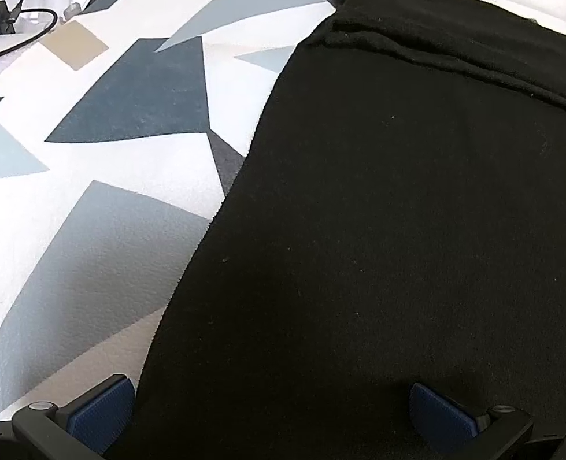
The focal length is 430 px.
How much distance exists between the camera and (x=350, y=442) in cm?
13.3

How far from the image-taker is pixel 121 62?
0.964 feet

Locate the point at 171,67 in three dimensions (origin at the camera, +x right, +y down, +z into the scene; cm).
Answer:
(-7.7, -11.6, 28.3)

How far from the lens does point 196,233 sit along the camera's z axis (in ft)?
0.627

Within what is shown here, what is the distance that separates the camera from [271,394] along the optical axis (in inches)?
5.64

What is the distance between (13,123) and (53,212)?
97 mm

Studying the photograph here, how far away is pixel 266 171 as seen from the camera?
208mm

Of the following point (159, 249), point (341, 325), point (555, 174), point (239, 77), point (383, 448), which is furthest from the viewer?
point (239, 77)

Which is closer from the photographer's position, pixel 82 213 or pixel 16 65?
pixel 82 213

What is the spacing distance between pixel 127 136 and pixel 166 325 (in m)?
0.129

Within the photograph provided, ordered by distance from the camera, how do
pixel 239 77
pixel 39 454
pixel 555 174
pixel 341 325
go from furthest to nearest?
pixel 239 77 > pixel 555 174 > pixel 341 325 > pixel 39 454

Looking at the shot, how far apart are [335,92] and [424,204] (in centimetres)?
9.4

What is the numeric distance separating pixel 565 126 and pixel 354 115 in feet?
0.541

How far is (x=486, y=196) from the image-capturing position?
206mm

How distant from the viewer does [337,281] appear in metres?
0.172

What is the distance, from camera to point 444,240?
0.616 ft

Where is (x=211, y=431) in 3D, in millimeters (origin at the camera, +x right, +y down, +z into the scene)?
(-24, 69, 134)

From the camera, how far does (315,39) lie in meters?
0.281

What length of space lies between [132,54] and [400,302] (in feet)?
0.881

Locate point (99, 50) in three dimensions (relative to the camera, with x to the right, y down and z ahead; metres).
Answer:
(-0.145, -0.149, 0.305)

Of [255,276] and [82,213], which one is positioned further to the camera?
[82,213]

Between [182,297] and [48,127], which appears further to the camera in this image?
[48,127]

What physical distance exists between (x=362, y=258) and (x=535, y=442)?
0.363 ft
